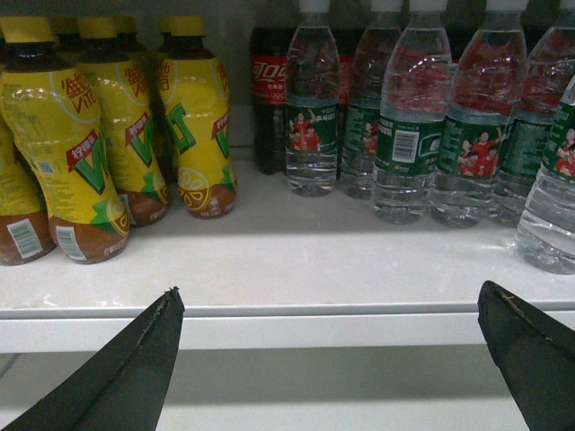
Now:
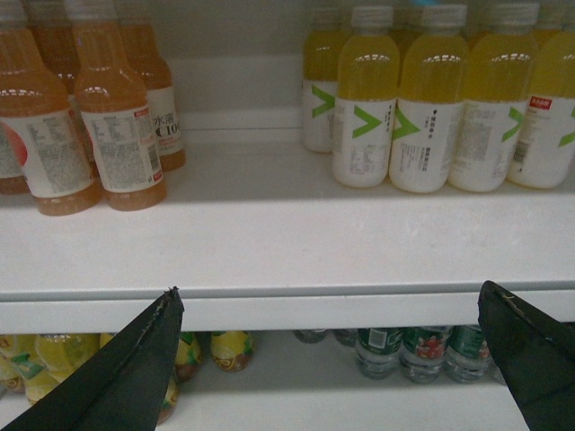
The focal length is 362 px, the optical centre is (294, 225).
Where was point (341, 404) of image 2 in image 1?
[355, 245]
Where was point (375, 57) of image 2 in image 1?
out of view
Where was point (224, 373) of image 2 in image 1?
[196, 220]
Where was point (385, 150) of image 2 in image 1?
out of view
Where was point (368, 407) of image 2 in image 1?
[393, 247]
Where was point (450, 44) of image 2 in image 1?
out of view
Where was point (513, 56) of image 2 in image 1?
out of view
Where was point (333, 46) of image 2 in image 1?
out of view
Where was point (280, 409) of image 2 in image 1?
[270, 248]
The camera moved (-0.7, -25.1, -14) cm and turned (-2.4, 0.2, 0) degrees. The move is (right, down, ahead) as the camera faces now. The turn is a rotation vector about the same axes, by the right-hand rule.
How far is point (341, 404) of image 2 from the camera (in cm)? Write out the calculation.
Same point in image 1: (355, 245)
Lens distortion: small
Without the rotation = (355, 245) rotated by (2.4, -0.2, 0) degrees = (354, 230)
Parallax in y = 230 - 404 = -174 px
Pixels from centre = 230 - 225 = 5 px
Depth = (focal length * move down - pixels from centre * move ahead) / parallax = (362 * (-25.1) - 5 * (-14)) / (-174) = (-9086.2 - (-70)) / (-174) = -9016.2 / (-174) = 51.8 cm
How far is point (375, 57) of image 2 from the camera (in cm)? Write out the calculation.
Same point in image 1: out of view, so can't triangulate
Depth by eye: about 35.4 cm
